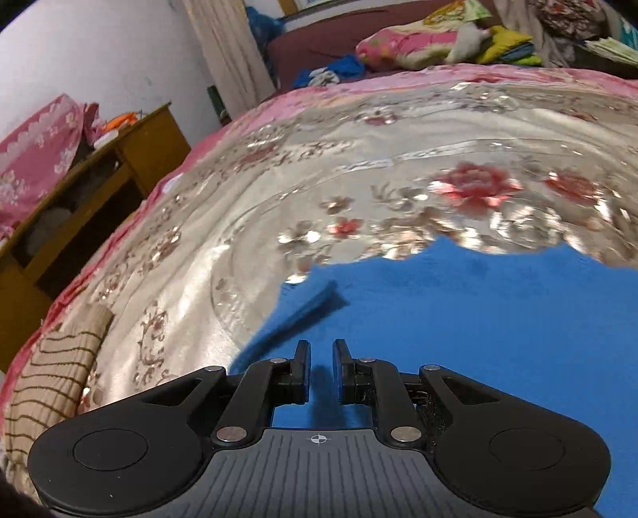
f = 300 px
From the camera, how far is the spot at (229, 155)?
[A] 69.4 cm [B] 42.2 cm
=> A
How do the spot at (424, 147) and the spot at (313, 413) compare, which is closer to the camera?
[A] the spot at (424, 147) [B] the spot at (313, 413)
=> B
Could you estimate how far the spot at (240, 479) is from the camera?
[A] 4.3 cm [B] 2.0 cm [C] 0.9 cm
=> A
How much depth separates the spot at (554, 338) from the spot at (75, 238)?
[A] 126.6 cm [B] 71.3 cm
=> B
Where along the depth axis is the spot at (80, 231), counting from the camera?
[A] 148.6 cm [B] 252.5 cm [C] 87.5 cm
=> C
